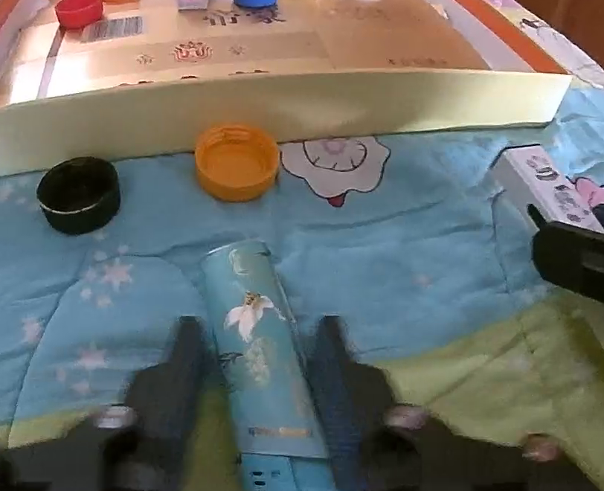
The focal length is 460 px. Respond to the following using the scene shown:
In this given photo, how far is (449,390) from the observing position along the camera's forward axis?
12.5 centimetres

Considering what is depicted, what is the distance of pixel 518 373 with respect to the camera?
0.425 feet

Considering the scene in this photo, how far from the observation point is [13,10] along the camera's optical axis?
220 mm

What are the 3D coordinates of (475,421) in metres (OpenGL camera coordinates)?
(0.051, -0.051, -0.119)

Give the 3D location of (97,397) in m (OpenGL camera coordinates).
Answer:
(-0.056, -0.043, -0.113)

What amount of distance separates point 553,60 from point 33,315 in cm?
26.2

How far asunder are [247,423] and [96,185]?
99 millimetres

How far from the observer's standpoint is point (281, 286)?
0.139 meters

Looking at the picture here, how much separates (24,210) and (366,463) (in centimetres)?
14.5

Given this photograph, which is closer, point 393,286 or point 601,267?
point 601,267

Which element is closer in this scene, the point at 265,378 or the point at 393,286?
the point at 265,378

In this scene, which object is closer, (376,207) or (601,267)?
(601,267)

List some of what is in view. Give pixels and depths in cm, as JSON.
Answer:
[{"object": "black cap", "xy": [79, 195], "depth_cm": 14.8}, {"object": "blue flowered lighter", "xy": [267, 362], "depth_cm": 11.6}, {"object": "orange cap", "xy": [237, 161], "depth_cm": 16.4}, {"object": "red cap", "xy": [79, 10], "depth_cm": 21.8}, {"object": "flat cardboard tray", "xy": [240, 112], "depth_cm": 16.6}]

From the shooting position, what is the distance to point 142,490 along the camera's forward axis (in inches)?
2.57

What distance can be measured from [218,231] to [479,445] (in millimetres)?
108

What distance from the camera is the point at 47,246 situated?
140 mm

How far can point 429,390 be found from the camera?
125mm

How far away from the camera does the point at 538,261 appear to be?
0.130 meters
